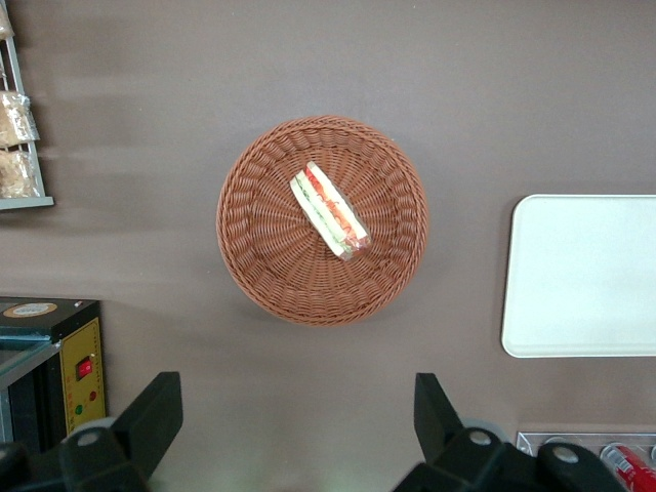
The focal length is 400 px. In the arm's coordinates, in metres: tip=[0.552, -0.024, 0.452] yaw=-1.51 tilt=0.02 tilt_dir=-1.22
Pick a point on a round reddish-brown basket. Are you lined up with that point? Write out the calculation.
Round reddish-brown basket: at (261, 257)
Where the gripper would land: (316, 239)
Gap right in the picture ~ -0.083 m
Gap up in the picture ~ -0.027 m
Picture right, in the arm's axes = (cos(yaw), sin(yaw)) = (cos(-1.51), sin(-1.51)) = (0.061, -0.998)
Picture up, in the arm's axes = (-sin(yaw), cos(yaw)) = (0.998, 0.061)
Move = gap right * picture right + gap up * picture up = -0.083 * (0.061, -0.998) + (-0.027) * (0.998, 0.061) = (-0.032, 0.081) m
New position = tip + move = (0.552, -0.024) + (-0.032, 0.081) = (0.520, 0.057) m
Length of the move = sqrt((-0.032)**2 + 0.081**2) = 0.087 m
Lined up (within 0.02 m)? 0.087 >= 0.02, so no
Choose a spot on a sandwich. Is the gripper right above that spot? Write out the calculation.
Sandwich: at (328, 210)
Where the gripper would land: (316, 239)
Gap right in the picture ~ 0.018 m
Gap up in the picture ~ 0.047 m
Picture right, in the arm's axes = (cos(yaw), sin(yaw)) = (cos(-1.51), sin(-1.51)) = (0.061, -0.998)
Picture up, in the arm's axes = (-sin(yaw), cos(yaw)) = (0.998, 0.061)
Move = gap right * picture right + gap up * picture up = 0.018 * (0.061, -0.998) + 0.047 * (0.998, 0.061) = (0.048, -0.015) m
New position = tip + move = (0.552, -0.024) + (0.048, -0.015) = (0.600, -0.039) m
Length of the move = sqrt(0.048**2 + (-0.015)**2) = 0.050 m
Lined up (within 0.02 m)? 0.050 >= 0.02, so no
